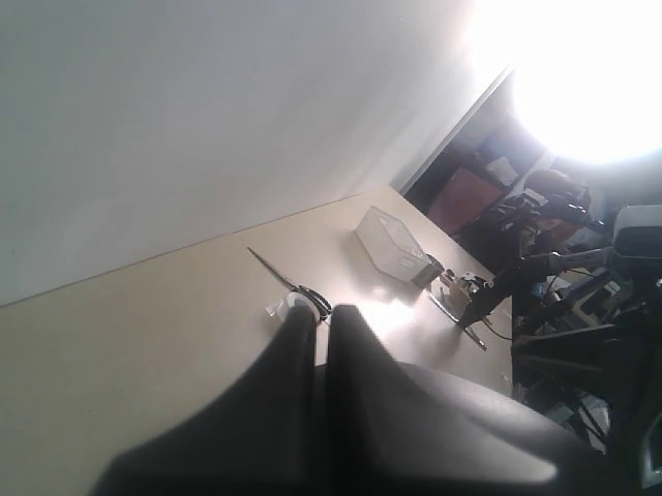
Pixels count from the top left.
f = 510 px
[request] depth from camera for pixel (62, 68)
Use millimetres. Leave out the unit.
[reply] 404
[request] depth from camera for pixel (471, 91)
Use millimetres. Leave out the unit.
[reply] 2072
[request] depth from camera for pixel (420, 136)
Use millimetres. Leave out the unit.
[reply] 1921
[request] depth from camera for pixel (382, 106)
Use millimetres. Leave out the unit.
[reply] 1202
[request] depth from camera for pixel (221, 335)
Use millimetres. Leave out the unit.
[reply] 746
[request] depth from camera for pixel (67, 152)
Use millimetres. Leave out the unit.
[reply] 476
